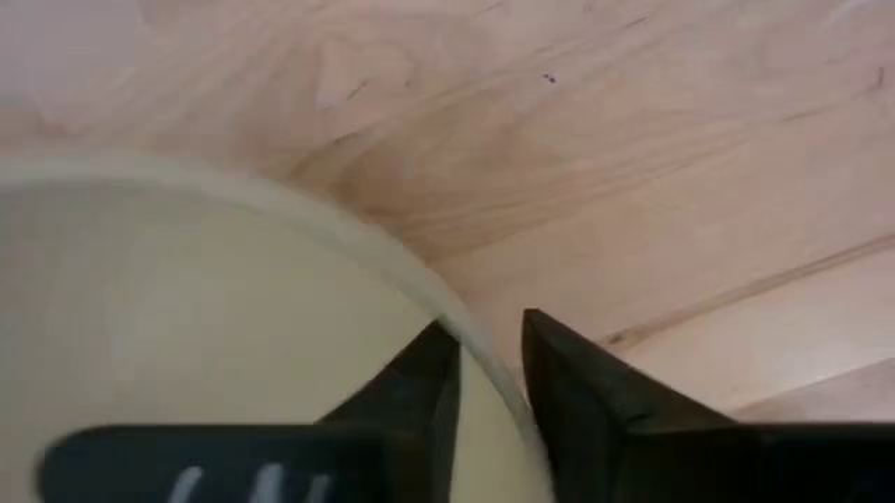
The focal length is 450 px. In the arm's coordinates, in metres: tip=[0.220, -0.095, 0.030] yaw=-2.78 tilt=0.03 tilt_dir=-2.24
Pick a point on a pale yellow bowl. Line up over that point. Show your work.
Pale yellow bowl: pixel (211, 322)
Spot straight below the gripper: (479, 276)
Offset right in the picture ≈ -0.084 m
Offset up in the picture ≈ -0.010 m
Picture right, in the arm's axes = (cos(yaw), sin(yaw)) = (cos(-2.78), sin(-2.78)) = (-0.935, -0.354)
Picture up, in the arm's axes = (-sin(yaw), cos(yaw)) = (0.354, -0.935)
Move = offset right × picture right + offset up × picture up = -0.084 × (-0.935, -0.354) + (-0.010) × (0.354, -0.935) = (0.075, 0.039) m
Goal = tip + move = (0.220, -0.095) + (0.075, 0.039) = (0.295, -0.056) m
Distance to move = √(0.075² + 0.039²) = 0.085 m
Lined up to begin with (within 0.02 m)? 0.085 ≥ 0.02, so no
